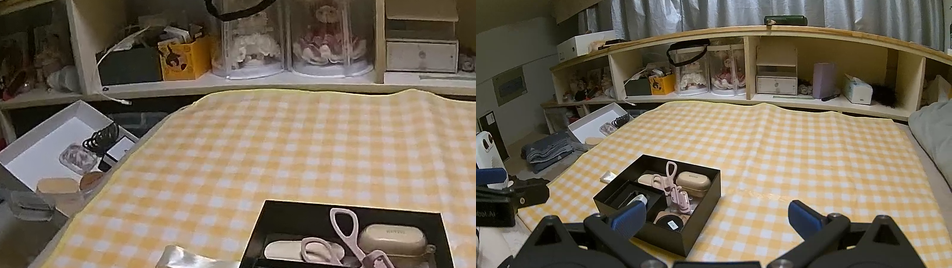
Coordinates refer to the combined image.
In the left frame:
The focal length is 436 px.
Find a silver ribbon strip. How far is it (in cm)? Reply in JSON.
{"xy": [197, 264], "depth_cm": 49.1}
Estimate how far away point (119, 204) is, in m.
0.585
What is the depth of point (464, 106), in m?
0.811
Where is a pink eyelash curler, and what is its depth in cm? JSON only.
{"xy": [355, 243], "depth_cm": 45.0}
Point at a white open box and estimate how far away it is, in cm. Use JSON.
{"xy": [54, 147], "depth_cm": 87.7}
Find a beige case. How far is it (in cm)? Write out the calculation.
Pixel: (395, 238)
Endpoints: (366, 227), (426, 257)
Size in pixels = sqrt((426 - 366)^2 + (257 - 227)^2) = 67 px
True size ≈ 7.3 cm
Depth = focal length * true size / size in pixels = 436 * 7.3 / 67 = 47.5 cm
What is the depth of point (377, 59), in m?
0.852
